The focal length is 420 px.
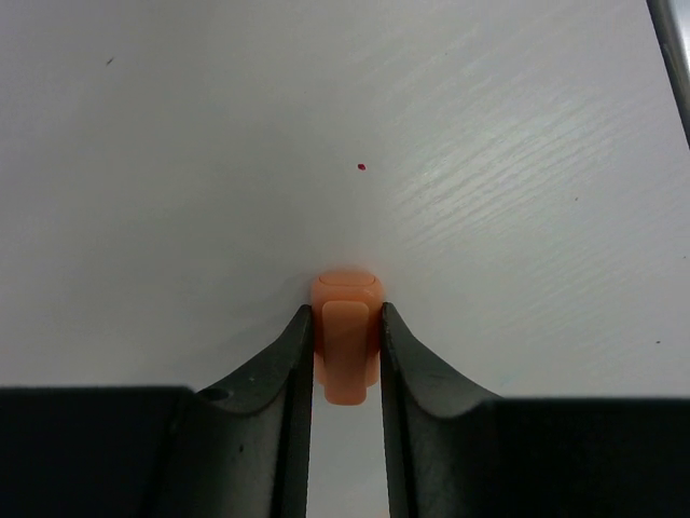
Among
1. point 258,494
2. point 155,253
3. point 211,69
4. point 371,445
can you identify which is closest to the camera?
point 258,494

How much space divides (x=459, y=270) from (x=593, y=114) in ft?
0.207

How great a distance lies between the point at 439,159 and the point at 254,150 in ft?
0.188

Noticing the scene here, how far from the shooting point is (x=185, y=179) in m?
0.133

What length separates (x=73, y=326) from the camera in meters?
0.151

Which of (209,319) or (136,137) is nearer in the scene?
(136,137)

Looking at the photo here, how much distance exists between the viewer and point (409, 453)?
65 mm

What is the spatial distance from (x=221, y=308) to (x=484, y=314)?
94 millimetres

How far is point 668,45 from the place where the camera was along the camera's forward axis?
0.121m

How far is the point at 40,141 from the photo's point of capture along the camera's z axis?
127mm

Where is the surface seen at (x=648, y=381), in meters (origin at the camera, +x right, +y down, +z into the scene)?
(0.118, 0.048, 0.166)

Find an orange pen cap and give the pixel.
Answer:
(346,345)

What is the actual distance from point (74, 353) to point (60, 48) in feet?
0.341

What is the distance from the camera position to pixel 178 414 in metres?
0.039

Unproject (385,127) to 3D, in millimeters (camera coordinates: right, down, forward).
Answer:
(10, -40, 128)

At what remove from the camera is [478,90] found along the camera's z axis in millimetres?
125

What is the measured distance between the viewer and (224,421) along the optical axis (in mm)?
45
